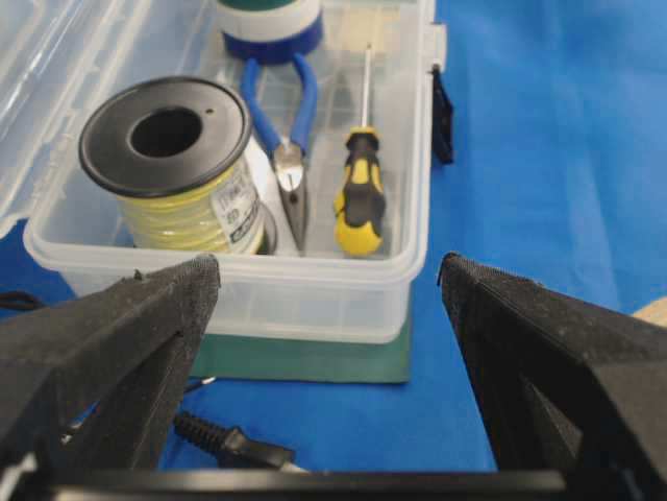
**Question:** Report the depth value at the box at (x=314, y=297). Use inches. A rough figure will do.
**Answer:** That's 12 in.

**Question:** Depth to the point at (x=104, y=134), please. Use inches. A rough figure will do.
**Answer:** I'd estimate 12 in.

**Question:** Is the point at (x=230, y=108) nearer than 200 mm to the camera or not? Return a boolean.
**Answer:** False

